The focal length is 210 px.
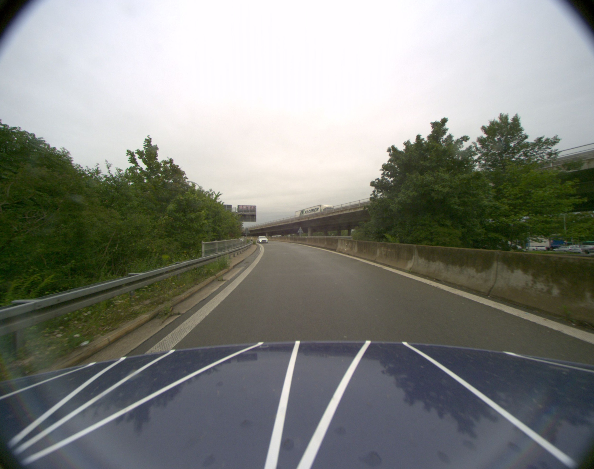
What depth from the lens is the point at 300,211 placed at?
6491 cm

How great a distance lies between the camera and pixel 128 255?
7.45 m

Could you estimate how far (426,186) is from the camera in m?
9.71

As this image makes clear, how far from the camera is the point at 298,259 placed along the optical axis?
13.8 m

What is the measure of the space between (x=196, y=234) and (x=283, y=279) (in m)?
8.21

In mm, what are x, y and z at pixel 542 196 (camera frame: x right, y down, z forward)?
(11151, -1828, 9531)

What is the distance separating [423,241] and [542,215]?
19.9ft

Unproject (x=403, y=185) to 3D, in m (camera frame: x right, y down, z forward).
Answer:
(5.78, -2.79, 11.43)

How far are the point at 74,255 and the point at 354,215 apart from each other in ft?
125

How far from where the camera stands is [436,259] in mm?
6353

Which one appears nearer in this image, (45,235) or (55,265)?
(45,235)

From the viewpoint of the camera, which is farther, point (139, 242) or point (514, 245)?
point (514, 245)

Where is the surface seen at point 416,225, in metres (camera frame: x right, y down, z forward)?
(5.91, -0.56, 10.40)

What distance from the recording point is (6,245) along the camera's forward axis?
488 cm

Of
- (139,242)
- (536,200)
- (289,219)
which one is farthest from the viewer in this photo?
(289,219)

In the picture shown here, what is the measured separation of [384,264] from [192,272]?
7.97 m

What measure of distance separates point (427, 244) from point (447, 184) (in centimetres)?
288

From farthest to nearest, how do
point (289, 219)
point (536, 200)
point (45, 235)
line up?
point (289, 219) → point (536, 200) → point (45, 235)

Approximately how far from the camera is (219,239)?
28.2 metres

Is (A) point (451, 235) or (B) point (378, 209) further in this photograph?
(B) point (378, 209)

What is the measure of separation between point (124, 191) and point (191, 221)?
3837mm

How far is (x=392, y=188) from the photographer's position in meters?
13.1

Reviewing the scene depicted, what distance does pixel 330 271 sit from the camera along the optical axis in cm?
952
